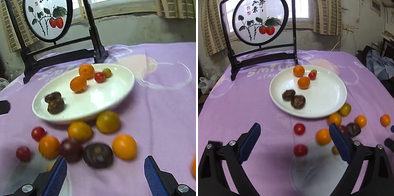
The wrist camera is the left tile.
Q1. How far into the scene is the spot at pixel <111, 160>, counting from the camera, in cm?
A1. About 19.8 centimetres

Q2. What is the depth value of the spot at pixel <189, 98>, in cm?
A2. About 26.9 centimetres

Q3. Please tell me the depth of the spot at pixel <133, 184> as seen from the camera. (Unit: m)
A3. About 0.170 metres

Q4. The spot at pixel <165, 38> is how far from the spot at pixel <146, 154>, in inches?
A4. About 40.9 inches

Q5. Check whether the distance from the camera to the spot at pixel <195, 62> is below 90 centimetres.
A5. Yes

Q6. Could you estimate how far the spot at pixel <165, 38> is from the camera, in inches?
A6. About 39.0 inches

